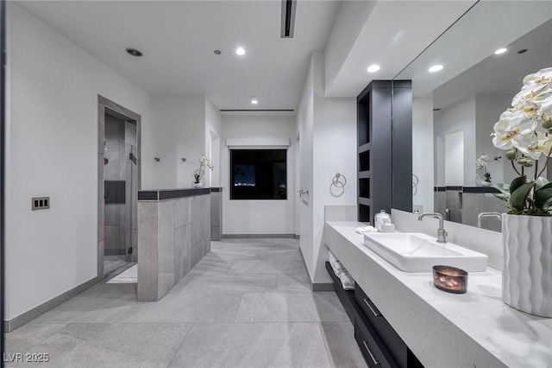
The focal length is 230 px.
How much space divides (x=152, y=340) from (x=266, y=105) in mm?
4019

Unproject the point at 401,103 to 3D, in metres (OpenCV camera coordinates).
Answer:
(1.17, -0.75, 2.14)

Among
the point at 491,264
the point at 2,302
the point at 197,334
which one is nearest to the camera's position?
the point at 2,302

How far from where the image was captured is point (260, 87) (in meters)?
3.71

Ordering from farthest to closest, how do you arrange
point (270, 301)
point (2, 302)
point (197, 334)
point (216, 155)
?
point (216, 155) > point (270, 301) > point (197, 334) > point (2, 302)

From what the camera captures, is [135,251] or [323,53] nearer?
[323,53]

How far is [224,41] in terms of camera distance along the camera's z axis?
251cm

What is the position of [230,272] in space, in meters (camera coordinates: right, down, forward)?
(-0.63, 1.23, 3.21)

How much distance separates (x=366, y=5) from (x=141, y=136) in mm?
3725

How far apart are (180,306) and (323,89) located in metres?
2.79

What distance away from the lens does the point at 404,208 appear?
2.10 meters

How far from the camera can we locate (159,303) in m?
2.36

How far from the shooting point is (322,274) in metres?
2.66

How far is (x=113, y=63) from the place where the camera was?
9.93 feet

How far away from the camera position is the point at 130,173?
148 inches

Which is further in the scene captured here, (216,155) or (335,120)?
(216,155)

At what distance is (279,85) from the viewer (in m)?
3.67

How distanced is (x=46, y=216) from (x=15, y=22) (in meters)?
1.72

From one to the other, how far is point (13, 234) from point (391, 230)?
3.12 m

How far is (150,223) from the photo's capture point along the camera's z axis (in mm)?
2420

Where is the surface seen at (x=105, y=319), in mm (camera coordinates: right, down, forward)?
(-1544, 1223, 2086)

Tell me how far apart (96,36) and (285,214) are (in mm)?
4210

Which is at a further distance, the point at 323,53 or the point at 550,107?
the point at 323,53
